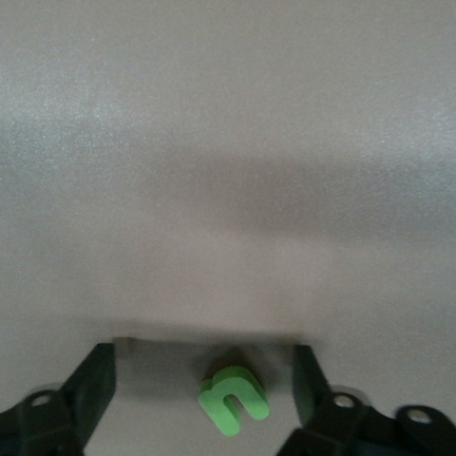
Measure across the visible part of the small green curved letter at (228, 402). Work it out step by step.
Actual size ≈ 2.4 cm
Edges: (208, 415), (258, 384)
Apparent size = √((258 − 208)² + (415 − 384)²) = 59 px
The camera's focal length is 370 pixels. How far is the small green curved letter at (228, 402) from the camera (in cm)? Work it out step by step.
Distance = focal length × actual size ÷ apparent size = 370 × 2.4 ÷ 59 = 15.1 cm
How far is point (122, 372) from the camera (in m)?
0.16
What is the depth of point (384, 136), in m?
0.13
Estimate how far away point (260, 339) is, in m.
0.15
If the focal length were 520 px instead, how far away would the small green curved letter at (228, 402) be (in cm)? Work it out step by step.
Distance = focal length × actual size ÷ apparent size = 520 × 2.4 ÷ 59 = 21.2 cm
